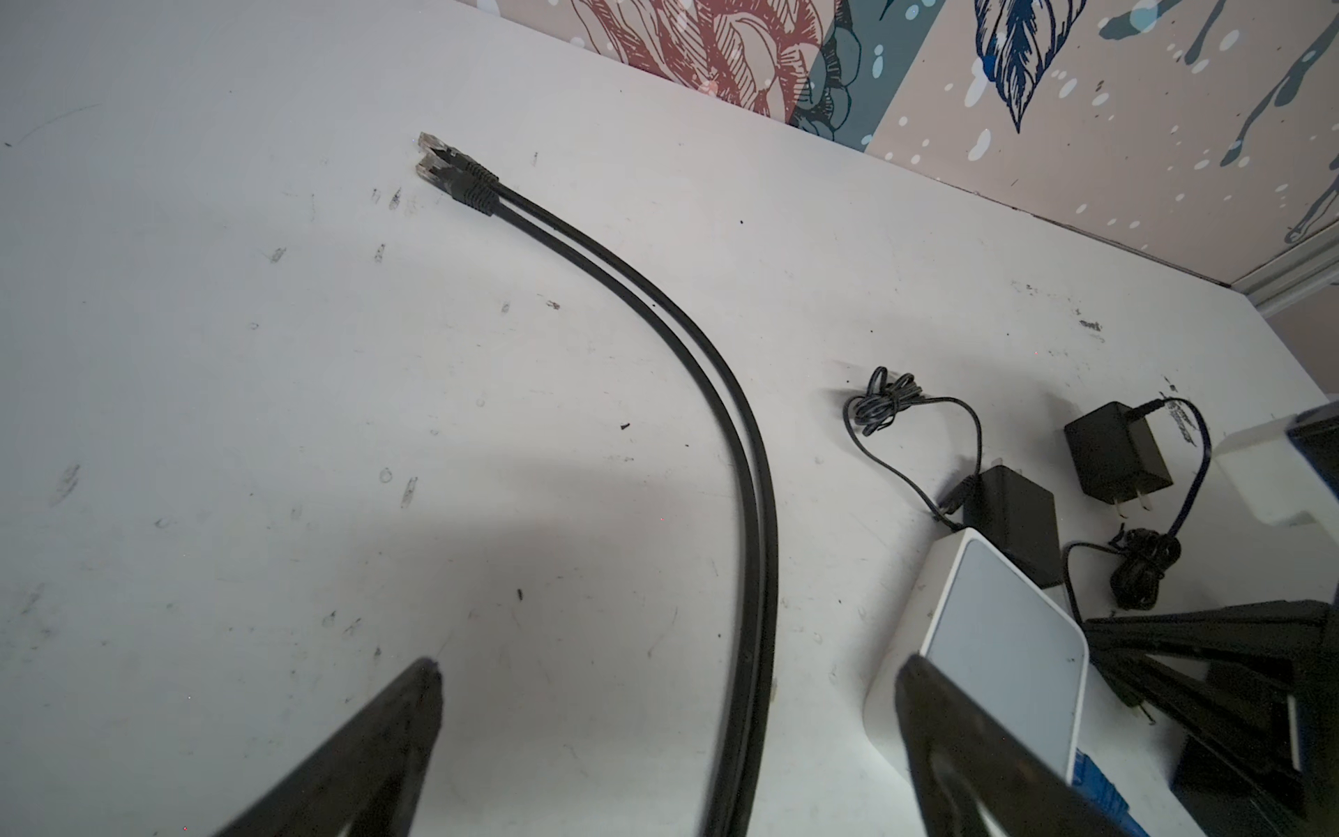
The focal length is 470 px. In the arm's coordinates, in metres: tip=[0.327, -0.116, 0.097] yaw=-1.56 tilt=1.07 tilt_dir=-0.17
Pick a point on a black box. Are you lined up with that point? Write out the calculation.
Black box: pixel (1011, 507)
Where the gripper would land if lowered vertically: (585, 706)
Offset right in the image ≈ 0.204 m
Offset up in the image ≈ 0.080 m
Image right, in the arm's axes = (cos(yaw), sin(yaw)) = (cos(-1.56), sin(-1.56)) = (0.011, -1.000)
Image up, in the arm's axes = (-sin(yaw), cos(yaw)) = (1.000, 0.011)
Move = offset right · image right + offset up · image up = 0.204 · (0.011, -1.000) + 0.080 · (1.000, 0.011) = (0.082, -0.203) m
New position = tip + move = (0.327, -0.116) + (0.082, -0.203) = (0.409, -0.319) m
Length of the move = √(0.082² + (-0.203)²) = 0.219 m
Lined up (within 0.02 m)? 0.219 ≥ 0.02, so no
